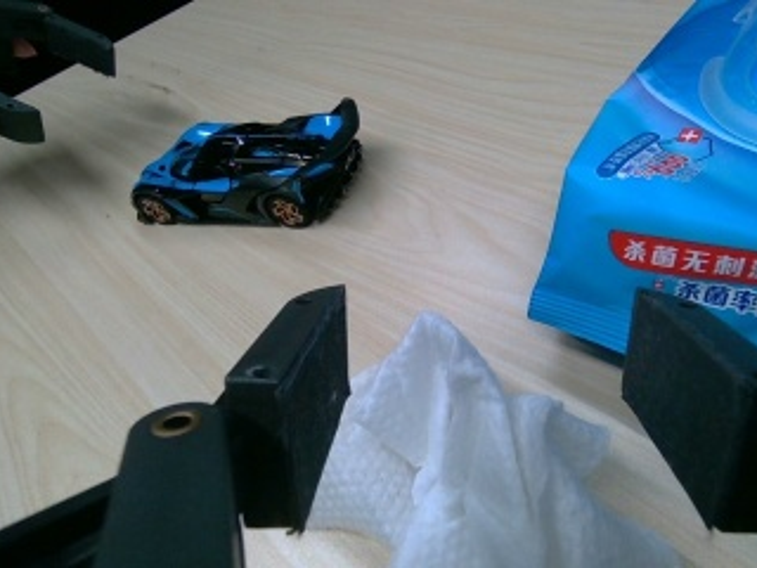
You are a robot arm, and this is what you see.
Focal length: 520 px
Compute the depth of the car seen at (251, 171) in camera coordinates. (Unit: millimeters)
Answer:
Depth: 266 millimeters.
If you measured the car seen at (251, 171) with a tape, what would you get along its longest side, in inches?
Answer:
I'd say 5 inches.
